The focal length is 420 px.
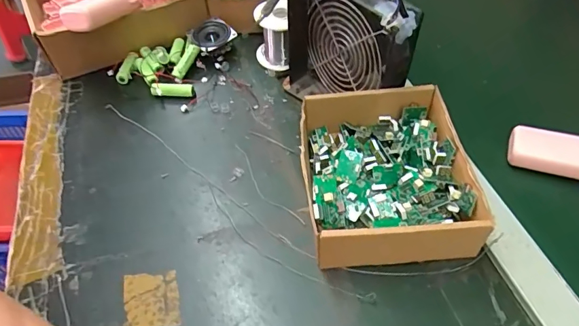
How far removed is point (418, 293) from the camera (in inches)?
13.46

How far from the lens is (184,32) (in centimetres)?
55.6

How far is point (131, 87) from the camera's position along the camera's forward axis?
523mm

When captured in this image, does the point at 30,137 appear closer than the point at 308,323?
No

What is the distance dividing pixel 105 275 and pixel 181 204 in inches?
3.54

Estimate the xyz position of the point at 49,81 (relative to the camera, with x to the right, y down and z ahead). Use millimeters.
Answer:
(-297, -101, 522)

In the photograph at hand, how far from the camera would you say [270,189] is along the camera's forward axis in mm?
418

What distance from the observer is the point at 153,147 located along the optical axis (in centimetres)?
45.5

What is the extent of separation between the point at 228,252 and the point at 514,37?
72.7 centimetres

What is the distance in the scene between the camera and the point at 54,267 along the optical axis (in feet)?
1.204

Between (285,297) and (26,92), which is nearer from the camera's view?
(285,297)

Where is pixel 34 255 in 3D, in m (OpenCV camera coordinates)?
(-0.225, 0.081, 0.374)

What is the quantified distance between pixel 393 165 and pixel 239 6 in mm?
297

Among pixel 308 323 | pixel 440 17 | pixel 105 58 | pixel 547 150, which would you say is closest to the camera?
pixel 308 323

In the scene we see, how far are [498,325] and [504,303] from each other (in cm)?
2.2

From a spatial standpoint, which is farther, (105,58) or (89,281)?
(105,58)

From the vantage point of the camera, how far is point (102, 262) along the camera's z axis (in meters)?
0.370

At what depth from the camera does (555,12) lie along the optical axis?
0.766m

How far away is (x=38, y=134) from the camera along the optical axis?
0.470 meters

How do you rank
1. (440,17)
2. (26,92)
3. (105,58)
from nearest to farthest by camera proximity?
(105,58) → (440,17) → (26,92)

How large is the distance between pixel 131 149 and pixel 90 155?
0.142ft

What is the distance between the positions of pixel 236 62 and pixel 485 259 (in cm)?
36.8

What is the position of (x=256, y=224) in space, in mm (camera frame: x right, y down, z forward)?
(-30, 57, 390)
